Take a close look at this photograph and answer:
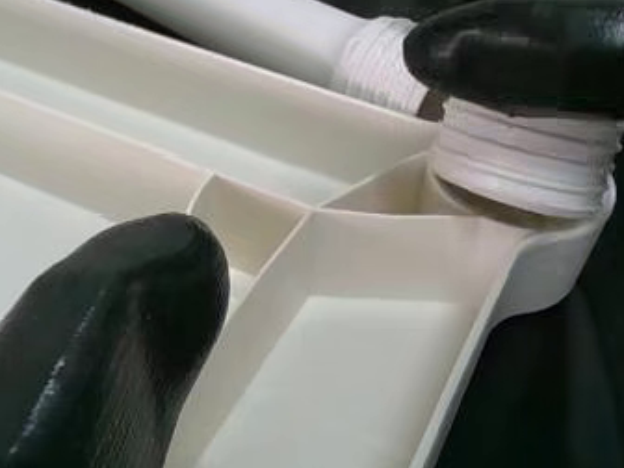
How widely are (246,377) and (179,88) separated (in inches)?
3.95

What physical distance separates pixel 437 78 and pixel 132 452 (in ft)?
0.368

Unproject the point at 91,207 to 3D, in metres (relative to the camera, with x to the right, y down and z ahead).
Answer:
(-0.061, -0.008, 0.219)

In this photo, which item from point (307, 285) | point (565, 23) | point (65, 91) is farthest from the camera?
point (65, 91)

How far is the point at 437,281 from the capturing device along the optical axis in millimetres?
188

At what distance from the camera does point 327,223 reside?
18.7 centimetres

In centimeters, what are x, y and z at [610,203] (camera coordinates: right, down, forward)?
(7.7, -0.8, 18.9)

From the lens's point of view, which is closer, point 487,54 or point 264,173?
point 487,54

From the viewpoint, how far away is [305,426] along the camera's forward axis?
0.166 meters

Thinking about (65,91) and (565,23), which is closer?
(565,23)

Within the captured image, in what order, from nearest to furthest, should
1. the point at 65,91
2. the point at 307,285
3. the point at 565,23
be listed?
the point at 565,23
the point at 307,285
the point at 65,91

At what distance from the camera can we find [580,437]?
19.2cm

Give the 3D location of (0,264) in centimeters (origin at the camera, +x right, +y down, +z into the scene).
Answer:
(-7.9, 0.7, 20.4)

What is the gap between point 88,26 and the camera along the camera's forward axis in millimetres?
237

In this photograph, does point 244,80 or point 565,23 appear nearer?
point 565,23

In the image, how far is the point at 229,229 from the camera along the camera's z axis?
0.652ft

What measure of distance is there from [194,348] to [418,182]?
0.396 ft

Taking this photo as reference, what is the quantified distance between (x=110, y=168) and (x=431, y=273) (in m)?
0.093

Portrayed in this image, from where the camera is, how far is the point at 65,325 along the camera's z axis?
0.226ft

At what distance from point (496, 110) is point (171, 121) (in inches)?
4.54

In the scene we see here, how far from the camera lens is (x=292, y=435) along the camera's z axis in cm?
16.4

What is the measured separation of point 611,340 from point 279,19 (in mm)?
147

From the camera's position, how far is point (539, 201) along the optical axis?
0.173 m
